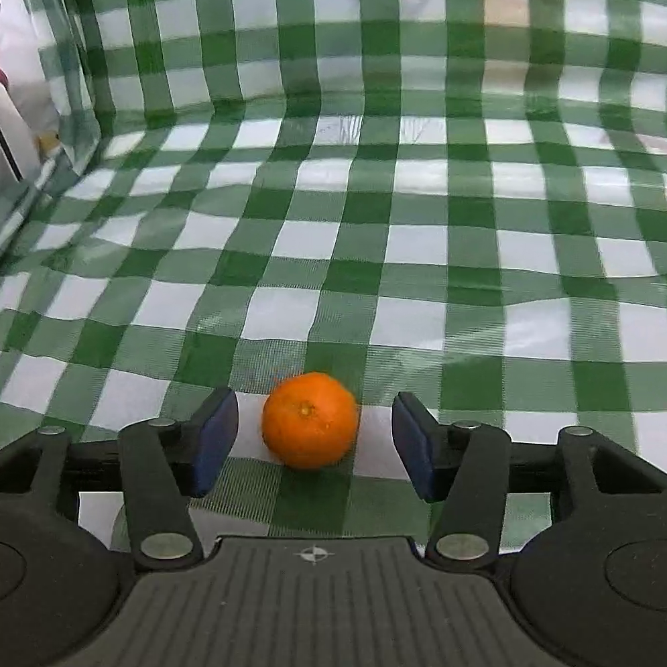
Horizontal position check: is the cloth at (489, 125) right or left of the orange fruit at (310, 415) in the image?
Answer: Right.
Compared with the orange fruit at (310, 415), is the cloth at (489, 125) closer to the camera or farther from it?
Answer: Farther.
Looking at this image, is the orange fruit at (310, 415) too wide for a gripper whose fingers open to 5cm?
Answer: No.
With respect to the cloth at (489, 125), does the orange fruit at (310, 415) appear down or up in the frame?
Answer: Down.
